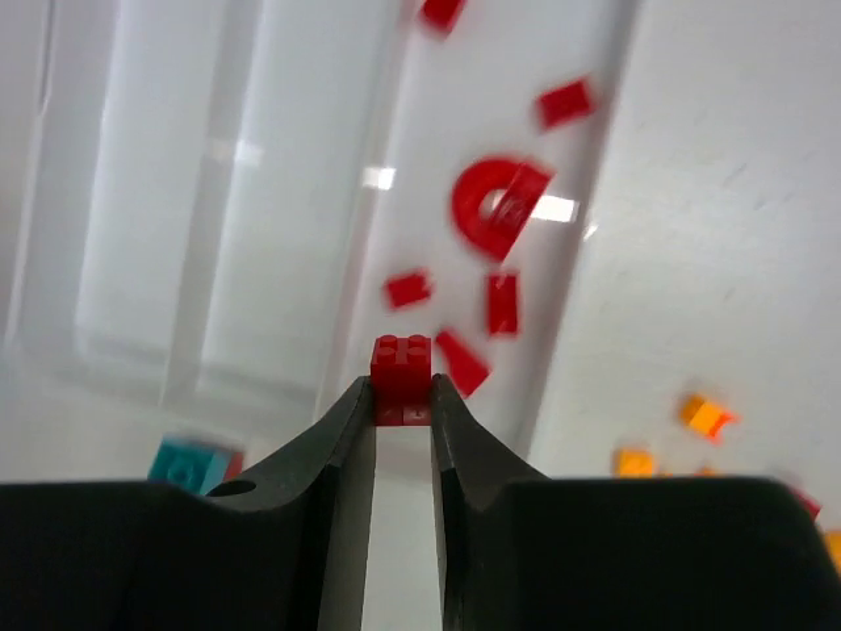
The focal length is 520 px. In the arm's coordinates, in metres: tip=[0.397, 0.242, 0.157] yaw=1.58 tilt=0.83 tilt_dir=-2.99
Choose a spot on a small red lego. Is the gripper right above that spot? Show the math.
Small red lego: at (468, 371)
Spot straight below the gripper: (449, 345)
Offset right in the picture ≈ 0.010 m
Offset up in the picture ≈ -0.012 m
Picture right, in the arm's axes = (cos(yaw), sin(yaw)) = (cos(1.58), sin(1.58)) = (-0.009, 1.000)
Picture up, in the arm's axes = (-sin(yaw), cos(yaw)) = (-1.000, -0.009)
Move = offset right × picture right + offset up × picture up = 0.010 × (-0.009, 1.000) + (-0.012) × (-1.000, -0.009) = (0.012, 0.010) m
Target = tip + move = (0.397, 0.242) + (0.012, 0.010) = (0.409, 0.252) m
Distance to move = √(0.012² + 0.010²) = 0.016 m
Lined up (within 0.02 m)? 0.016 < 0.02, so yes
